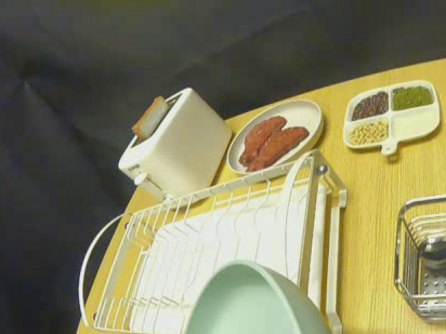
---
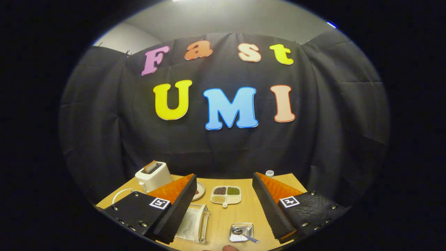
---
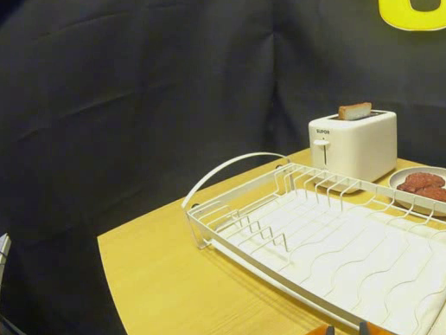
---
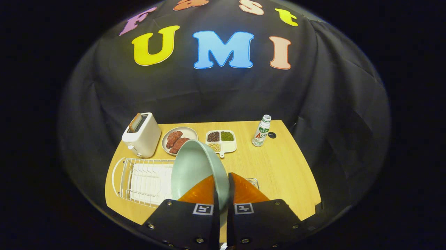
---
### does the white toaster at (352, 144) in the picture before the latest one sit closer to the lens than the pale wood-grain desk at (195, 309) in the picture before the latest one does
no

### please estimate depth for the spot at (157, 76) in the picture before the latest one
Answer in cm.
88.1

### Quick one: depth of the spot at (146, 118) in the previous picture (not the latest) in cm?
90.6

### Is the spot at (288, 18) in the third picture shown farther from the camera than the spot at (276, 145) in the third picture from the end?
yes

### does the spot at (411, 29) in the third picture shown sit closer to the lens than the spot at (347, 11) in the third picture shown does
yes

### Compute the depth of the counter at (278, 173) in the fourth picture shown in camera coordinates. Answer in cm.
43.6

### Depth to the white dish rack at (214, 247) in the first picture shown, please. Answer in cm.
53.0

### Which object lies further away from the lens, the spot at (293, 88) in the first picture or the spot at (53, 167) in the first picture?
spot at (53, 167) in the first picture

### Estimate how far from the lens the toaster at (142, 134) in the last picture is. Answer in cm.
40.0

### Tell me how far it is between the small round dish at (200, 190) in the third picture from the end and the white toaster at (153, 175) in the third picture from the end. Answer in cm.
26.2

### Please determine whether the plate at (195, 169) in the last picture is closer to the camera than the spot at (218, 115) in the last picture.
yes

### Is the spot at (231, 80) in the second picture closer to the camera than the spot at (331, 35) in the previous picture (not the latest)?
yes

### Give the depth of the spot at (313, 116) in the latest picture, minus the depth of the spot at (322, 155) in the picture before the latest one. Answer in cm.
18.2

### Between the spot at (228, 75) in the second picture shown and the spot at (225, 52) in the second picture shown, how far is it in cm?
23.0

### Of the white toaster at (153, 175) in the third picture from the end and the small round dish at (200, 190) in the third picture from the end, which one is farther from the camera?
small round dish

